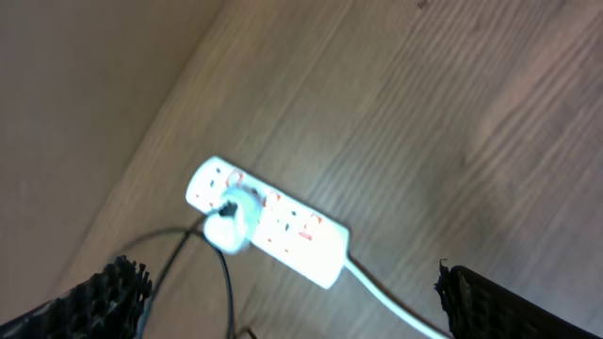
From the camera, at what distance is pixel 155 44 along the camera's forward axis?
0.38 m

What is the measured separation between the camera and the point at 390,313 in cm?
32.4

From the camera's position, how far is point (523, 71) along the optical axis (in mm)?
321

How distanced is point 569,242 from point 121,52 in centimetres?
51.3

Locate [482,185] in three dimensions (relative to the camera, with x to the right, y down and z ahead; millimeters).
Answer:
(191, 19, 316)

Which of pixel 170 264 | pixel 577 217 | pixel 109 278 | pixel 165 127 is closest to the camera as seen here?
pixel 109 278

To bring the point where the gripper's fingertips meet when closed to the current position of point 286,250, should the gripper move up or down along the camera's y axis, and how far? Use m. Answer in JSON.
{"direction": "down", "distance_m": 0.056}

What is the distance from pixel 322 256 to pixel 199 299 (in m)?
0.18

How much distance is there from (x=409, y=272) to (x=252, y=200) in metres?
0.18

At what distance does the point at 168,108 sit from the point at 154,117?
24 mm

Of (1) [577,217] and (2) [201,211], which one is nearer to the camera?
(1) [577,217]

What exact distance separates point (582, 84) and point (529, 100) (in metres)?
0.05

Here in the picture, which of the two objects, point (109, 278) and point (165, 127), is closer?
point (109, 278)

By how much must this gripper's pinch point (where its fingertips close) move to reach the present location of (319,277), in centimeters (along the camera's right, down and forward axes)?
(2.3, 8.2, 23.2)

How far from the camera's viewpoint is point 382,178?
1.130 feet

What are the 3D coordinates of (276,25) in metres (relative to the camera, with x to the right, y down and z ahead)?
(-0.030, -0.191, 0.410)

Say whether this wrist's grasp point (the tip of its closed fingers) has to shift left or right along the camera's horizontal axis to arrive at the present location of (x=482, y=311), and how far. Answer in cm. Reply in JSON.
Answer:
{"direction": "right", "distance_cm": 4.7}

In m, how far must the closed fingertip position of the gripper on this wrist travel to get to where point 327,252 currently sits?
0.24

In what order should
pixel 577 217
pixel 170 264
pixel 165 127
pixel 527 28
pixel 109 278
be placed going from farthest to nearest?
pixel 165 127, pixel 170 264, pixel 527 28, pixel 577 217, pixel 109 278

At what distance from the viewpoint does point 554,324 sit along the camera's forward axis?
2.38 inches

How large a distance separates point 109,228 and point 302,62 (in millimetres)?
362

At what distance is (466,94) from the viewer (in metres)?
0.33

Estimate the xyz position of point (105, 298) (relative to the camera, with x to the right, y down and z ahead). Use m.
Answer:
(-0.047, 0.032, 0.074)

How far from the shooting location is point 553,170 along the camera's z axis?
0.985 feet

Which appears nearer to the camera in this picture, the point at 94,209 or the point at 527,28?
the point at 527,28

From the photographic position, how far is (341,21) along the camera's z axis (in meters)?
0.38

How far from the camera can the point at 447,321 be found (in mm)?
308
